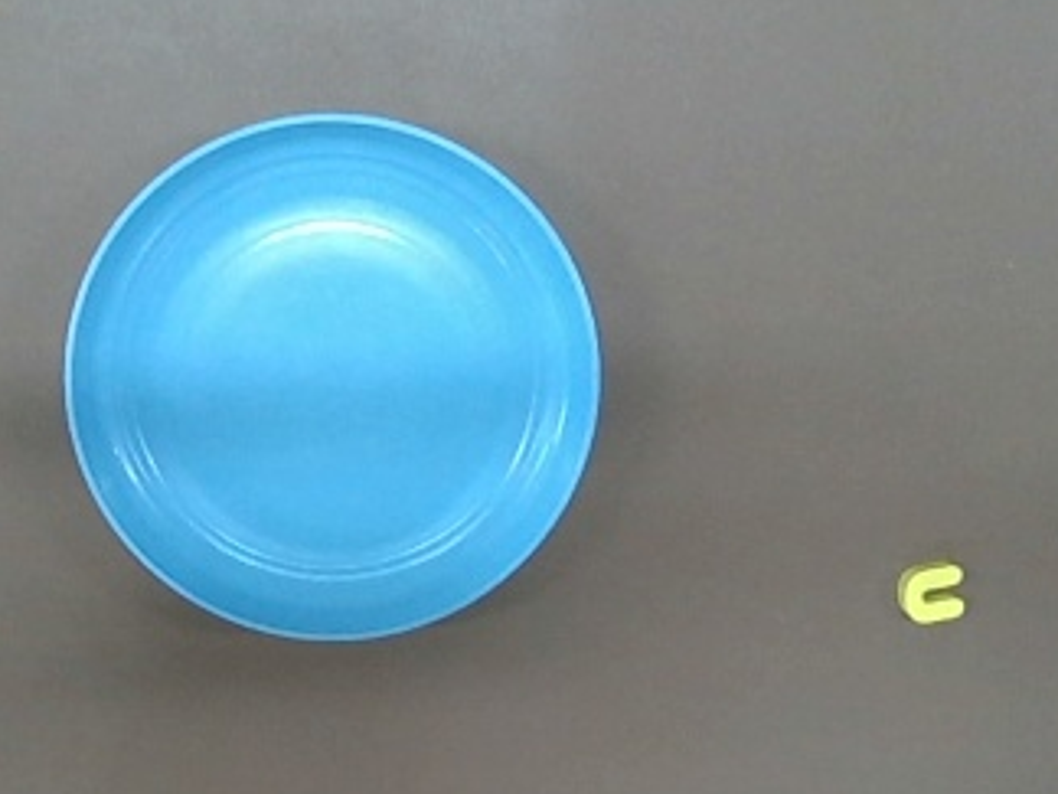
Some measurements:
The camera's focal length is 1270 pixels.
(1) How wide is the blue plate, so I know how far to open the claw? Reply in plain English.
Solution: The blue plate is approximately 195 millimeters in width.
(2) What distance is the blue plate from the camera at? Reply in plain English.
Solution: Measured from the camera, the blue plate is 480 millimeters away.
